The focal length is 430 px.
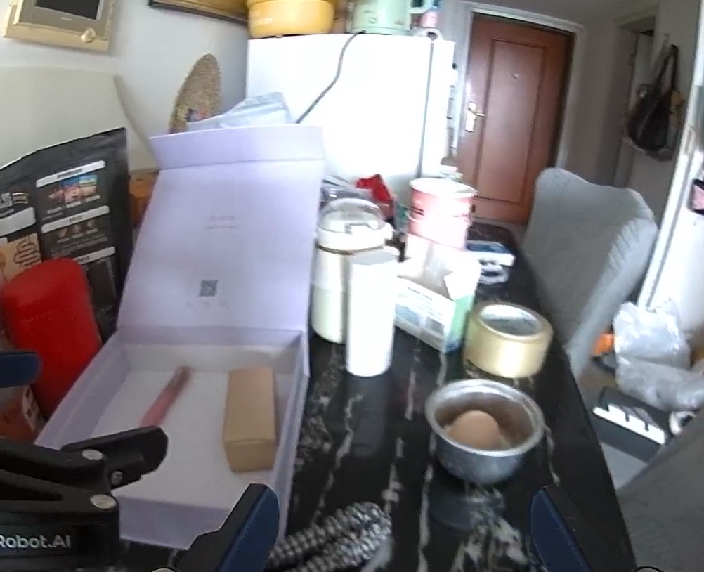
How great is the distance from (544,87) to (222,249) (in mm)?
3740

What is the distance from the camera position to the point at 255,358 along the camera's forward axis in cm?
44.9

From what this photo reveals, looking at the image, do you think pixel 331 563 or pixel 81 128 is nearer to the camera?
pixel 331 563

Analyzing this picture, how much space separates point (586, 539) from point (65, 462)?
142mm

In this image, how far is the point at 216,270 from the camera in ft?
1.51

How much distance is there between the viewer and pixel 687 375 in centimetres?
135.0

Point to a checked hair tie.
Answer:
[331,544]

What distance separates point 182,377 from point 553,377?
0.42 m

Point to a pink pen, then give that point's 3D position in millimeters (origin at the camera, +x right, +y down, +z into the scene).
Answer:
[166, 397], at (-191, 103, 400)

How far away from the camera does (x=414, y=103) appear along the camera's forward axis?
3.223 feet

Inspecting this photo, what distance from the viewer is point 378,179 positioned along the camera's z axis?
870mm

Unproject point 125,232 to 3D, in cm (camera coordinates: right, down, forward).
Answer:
(-26.7, -7.4, 46.2)

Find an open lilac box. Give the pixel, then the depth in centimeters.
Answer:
[183, 512], 24.2 centimeters

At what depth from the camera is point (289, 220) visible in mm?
485

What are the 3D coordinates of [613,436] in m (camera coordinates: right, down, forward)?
(0.924, 0.504, 1.262)

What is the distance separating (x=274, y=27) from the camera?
931mm

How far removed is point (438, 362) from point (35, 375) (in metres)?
0.41

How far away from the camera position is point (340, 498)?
312 mm

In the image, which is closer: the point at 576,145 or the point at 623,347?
the point at 623,347

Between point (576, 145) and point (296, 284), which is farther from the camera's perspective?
point (576, 145)

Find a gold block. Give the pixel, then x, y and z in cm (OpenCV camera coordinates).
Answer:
[251, 417], at (-8.5, 10.6, 34.0)
